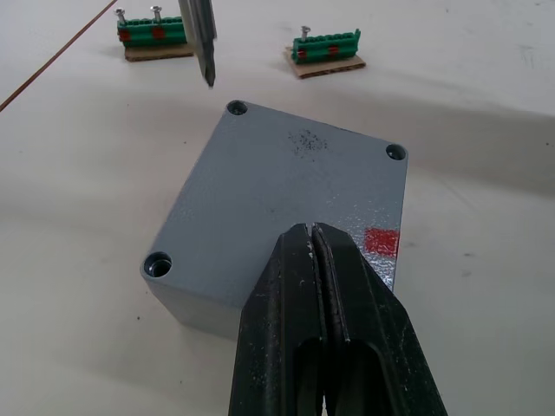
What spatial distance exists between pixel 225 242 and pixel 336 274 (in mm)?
42

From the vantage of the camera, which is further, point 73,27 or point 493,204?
point 73,27

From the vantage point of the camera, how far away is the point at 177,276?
9.4 cm

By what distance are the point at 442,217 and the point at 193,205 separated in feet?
0.434

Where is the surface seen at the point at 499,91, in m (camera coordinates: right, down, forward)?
(0.155, -0.081, 0.238)

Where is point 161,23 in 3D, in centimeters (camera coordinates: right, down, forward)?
(-7.2, -11.4, 21.1)

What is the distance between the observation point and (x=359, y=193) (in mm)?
115

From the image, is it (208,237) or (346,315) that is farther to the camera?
(208,237)

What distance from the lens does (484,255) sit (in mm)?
167

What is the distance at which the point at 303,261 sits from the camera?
7.6cm

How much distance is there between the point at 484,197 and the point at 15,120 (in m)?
0.261

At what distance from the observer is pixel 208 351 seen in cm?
13.4

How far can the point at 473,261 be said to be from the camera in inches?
6.49

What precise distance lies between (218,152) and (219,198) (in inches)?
0.74

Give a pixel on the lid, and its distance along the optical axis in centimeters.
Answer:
[286,186], 11.4 centimeters

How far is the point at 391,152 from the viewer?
0.128m

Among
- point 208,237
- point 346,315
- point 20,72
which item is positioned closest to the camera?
point 346,315

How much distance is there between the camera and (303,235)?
0.091m
